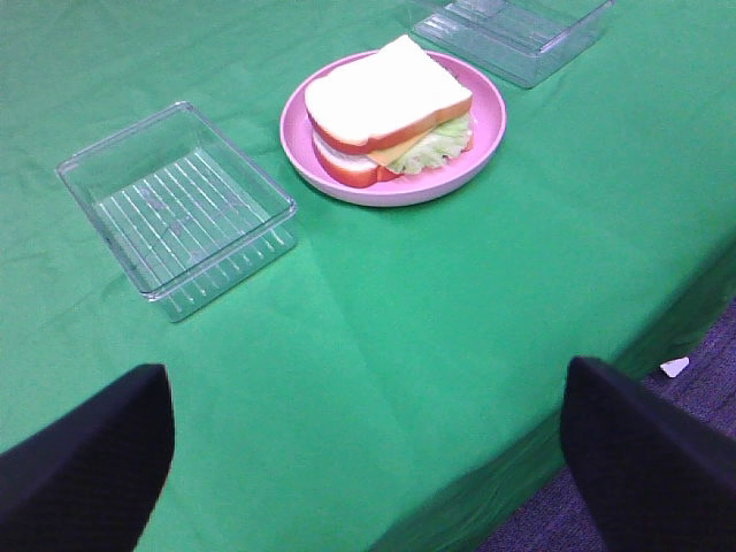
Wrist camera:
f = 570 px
> the move, not forward, that aims the claw at the bread slice at (392, 94)? (Unit: centimeters) A rough figure will do.
3 cm to the right and 2 cm up
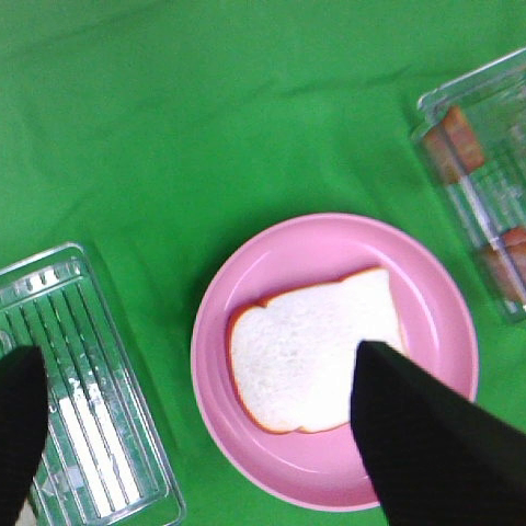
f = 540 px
> the move, not forward, that aims the claw at the plate at (315, 470)? (Unit: centimeters) A rough figure will do.
9 cm to the right and 23 cm down
